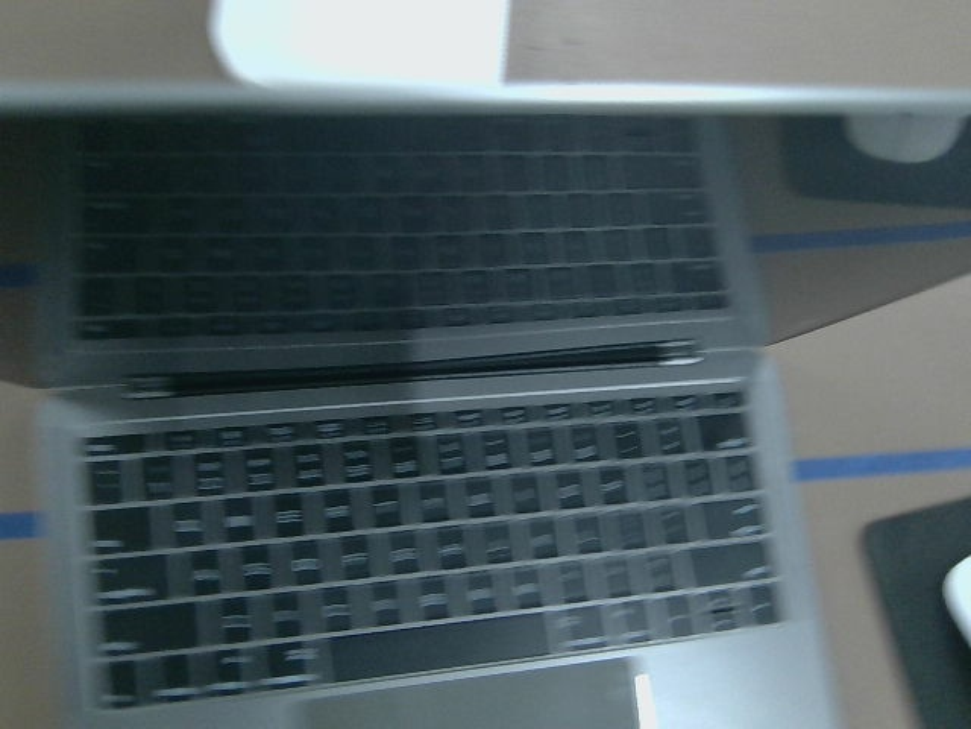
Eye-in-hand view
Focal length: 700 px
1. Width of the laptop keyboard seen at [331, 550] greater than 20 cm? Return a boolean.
False
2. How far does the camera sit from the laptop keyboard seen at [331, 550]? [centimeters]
Its depth is about 28.1 cm.
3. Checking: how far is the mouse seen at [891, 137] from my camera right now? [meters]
Around 0.120 m.
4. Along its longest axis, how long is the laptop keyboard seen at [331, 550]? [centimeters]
Roughly 27.5 cm.
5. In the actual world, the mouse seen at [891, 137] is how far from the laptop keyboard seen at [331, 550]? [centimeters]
They're about 23.6 cm apart.
